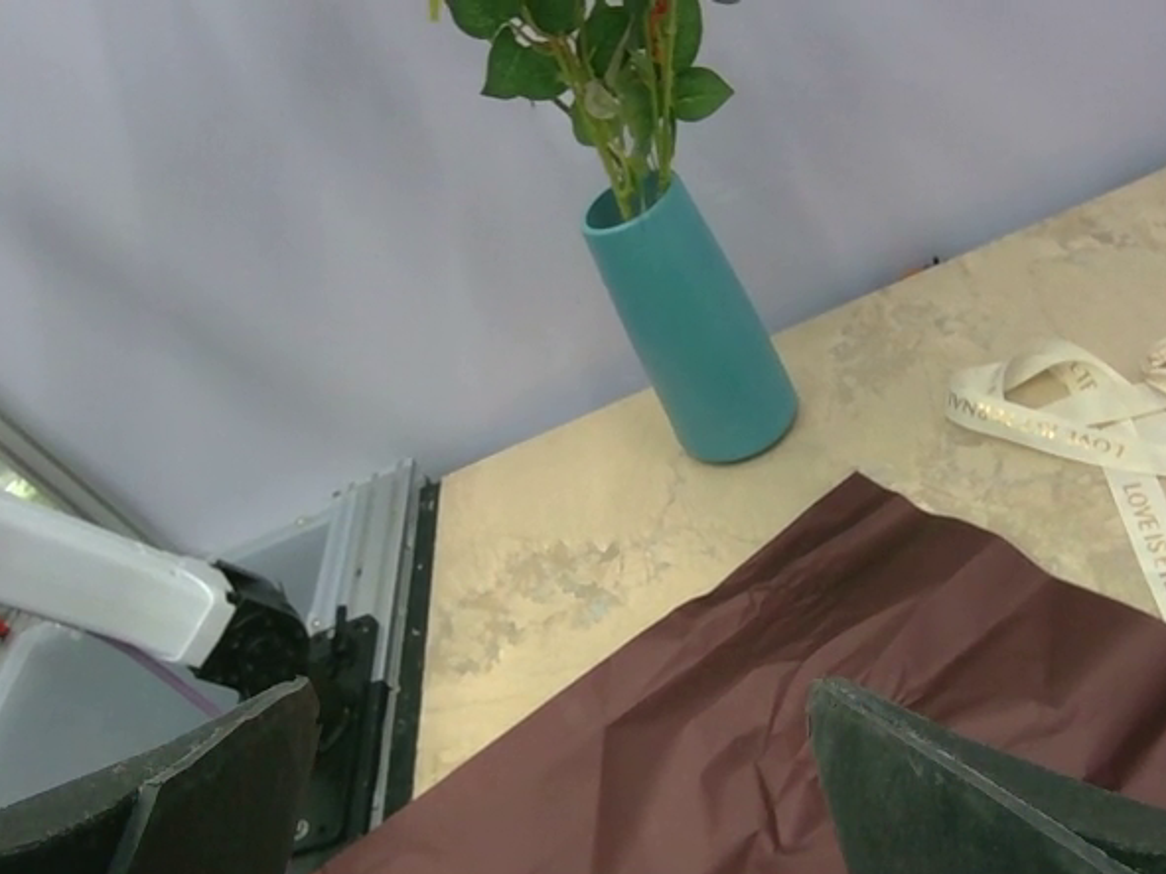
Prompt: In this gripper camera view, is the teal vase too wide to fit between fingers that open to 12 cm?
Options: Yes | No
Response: No

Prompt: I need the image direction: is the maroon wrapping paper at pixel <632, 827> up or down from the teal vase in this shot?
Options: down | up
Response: down

